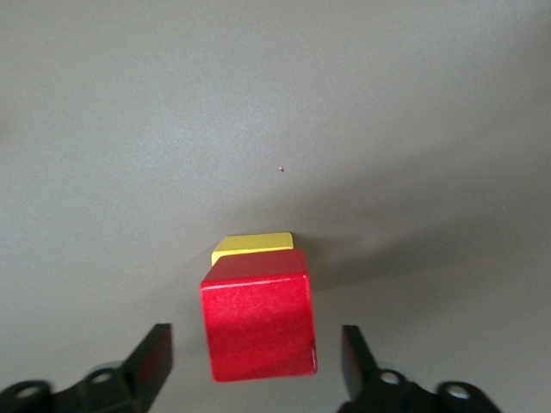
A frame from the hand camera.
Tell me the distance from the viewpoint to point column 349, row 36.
227 millimetres
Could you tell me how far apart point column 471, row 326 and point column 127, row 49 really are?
324 millimetres
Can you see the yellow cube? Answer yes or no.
Yes
